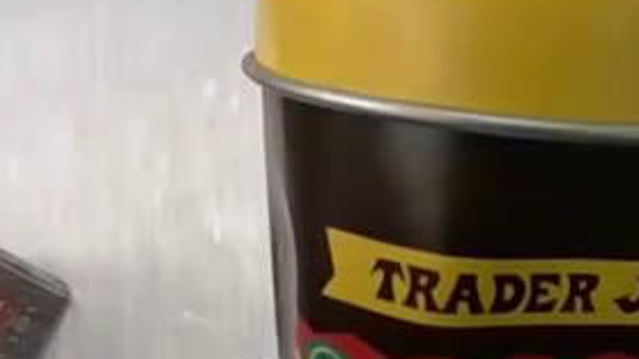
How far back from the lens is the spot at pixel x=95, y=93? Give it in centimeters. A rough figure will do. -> 38 cm
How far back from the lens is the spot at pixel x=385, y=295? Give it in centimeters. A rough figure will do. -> 6 cm
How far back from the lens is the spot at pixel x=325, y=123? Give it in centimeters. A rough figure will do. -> 6 cm
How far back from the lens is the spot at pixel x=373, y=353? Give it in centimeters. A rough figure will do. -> 6 cm
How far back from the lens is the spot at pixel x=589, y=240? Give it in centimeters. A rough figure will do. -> 6 cm
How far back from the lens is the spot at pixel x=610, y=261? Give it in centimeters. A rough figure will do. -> 6 cm
